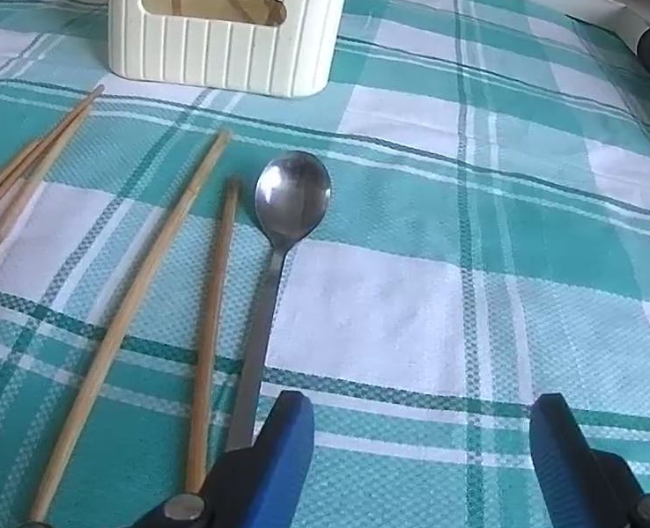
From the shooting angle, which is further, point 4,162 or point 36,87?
point 36,87

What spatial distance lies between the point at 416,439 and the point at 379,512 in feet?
0.105

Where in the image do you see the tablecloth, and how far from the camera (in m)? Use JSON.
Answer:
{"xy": [517, 267], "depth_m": 0.257}

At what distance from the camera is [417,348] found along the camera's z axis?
212 mm

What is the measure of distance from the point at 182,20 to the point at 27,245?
17.8 cm

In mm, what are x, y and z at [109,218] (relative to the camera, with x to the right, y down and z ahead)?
(-103, -21, 242)

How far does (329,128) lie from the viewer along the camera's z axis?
1.081 feet

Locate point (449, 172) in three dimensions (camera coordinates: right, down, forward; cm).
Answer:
(7.3, -5.5, 31.3)

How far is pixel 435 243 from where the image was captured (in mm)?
263

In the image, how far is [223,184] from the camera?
0.274 metres

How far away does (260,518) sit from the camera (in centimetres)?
8.1

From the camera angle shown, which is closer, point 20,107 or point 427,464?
point 427,464

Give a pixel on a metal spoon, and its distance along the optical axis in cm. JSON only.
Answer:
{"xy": [279, 267], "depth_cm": 23.6}

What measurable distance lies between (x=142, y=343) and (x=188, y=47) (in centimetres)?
21.6

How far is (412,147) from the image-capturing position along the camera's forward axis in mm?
327

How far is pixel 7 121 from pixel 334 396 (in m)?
0.268

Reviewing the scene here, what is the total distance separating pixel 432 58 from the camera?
448 millimetres

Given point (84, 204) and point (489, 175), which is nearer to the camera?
point (84, 204)

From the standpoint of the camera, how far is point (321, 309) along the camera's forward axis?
0.727ft
